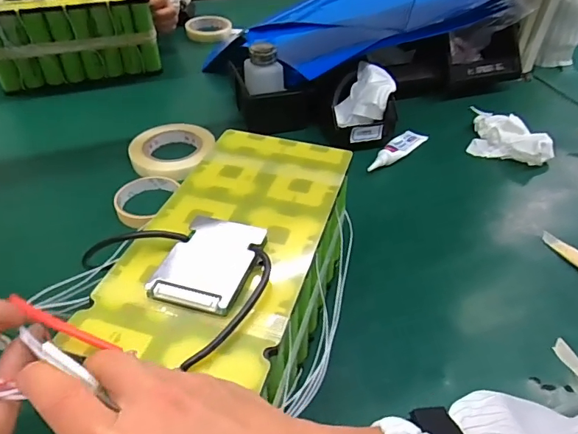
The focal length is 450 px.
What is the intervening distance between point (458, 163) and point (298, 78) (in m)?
0.268

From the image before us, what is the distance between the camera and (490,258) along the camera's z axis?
52.9 cm

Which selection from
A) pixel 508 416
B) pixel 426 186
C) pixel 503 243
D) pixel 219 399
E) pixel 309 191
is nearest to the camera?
pixel 219 399

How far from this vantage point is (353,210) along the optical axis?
56.5 centimetres

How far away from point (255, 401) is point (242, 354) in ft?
0.177

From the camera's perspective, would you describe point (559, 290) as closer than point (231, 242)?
No

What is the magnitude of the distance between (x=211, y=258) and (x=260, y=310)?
54 mm

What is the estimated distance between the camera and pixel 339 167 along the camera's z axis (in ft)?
1.428

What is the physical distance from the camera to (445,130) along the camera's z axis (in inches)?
28.07

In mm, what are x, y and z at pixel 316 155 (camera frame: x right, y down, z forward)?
(28, -62, 453)

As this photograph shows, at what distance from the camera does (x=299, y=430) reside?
228 mm

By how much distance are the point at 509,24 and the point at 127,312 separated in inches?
30.19

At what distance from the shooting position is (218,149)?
18.17 inches

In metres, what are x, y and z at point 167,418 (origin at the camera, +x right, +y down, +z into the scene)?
(-0.054, 0.090, 0.207)

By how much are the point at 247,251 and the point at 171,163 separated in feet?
1.188

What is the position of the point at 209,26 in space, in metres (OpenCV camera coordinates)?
(-0.172, -0.416, 1.005)

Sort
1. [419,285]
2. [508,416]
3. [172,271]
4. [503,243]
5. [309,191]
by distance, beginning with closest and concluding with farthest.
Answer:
[508,416] → [172,271] → [309,191] → [419,285] → [503,243]

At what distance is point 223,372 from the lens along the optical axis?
0.915 ft

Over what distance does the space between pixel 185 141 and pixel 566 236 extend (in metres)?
0.551

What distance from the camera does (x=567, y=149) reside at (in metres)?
0.675

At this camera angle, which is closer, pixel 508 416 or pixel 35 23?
pixel 508 416

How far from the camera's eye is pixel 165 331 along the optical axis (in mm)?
302

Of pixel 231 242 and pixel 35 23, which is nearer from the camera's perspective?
pixel 231 242
